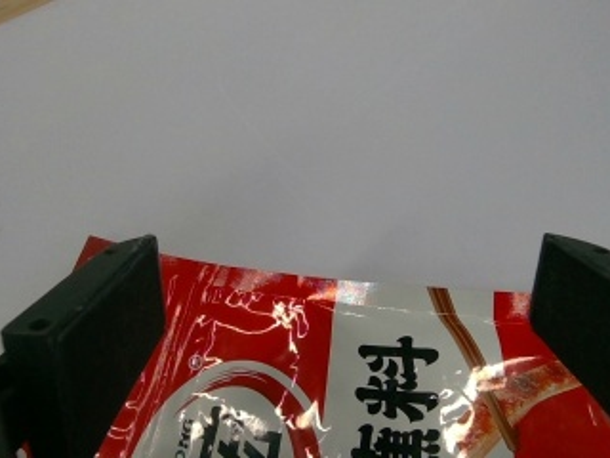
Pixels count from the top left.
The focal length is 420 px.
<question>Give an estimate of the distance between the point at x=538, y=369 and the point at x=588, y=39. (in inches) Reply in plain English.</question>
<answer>The distance from the point at x=538, y=369 to the point at x=588, y=39 is 9 inches.</answer>
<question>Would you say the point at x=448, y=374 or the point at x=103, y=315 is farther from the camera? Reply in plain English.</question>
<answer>From the camera's viewpoint, the farther of the point at x=448, y=374 and the point at x=103, y=315 is the point at x=448, y=374.</answer>
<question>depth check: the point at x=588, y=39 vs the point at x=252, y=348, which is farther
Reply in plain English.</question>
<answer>From the camera's viewpoint, the farther of the point at x=588, y=39 and the point at x=252, y=348 is the point at x=588, y=39.</answer>
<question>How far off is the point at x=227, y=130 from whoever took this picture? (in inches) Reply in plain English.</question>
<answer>The distance between the lens and the point at x=227, y=130 is 9 inches.</answer>
